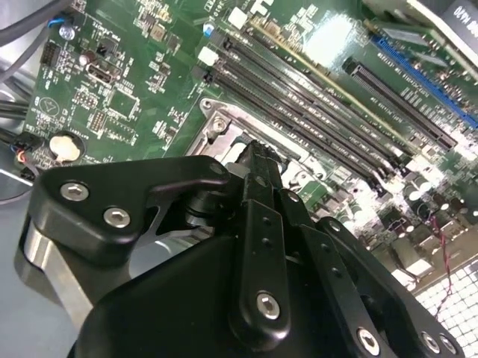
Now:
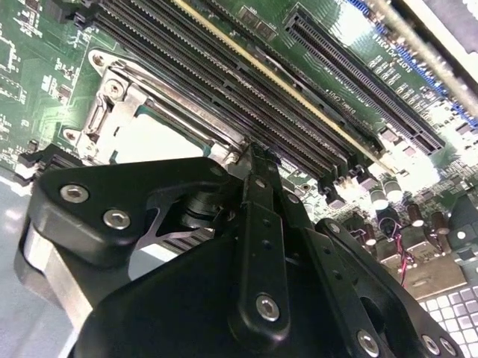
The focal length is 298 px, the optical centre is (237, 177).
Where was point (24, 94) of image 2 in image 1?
[135, 137]
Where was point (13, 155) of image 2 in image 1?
hidden
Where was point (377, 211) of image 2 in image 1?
[413, 201]
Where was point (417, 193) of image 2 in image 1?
[439, 184]
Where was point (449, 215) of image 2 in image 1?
[462, 200]
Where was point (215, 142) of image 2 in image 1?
[290, 160]
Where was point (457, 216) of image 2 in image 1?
[469, 199]
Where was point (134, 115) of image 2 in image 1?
[230, 145]
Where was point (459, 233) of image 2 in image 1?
[474, 212]
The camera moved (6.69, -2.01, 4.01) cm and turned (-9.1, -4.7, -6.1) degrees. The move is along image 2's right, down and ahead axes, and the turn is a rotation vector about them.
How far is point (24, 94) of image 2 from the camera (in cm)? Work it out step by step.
Match in image 1: (135, 137)
Lens distortion: small
Without the rotation = (135, 137) rotated by (9.1, 4.7, 6.1) degrees = (166, 79)
Shift in x = 166 - 24 = 142 px
Pixels from centre = 166 - 237 = -71 px
Depth = (focal length * move right - pixels from centre * move ahead) / shift = (298 * 6.69 - (-71) * 4.01) / 142 = (1993.62 - (-284.71)) / 142 = 2278.33 / 142 = 16.0 cm
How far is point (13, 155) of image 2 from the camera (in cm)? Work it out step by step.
Match in image 1: hidden, so can't triangulate
Depth ~ 19.1 cm
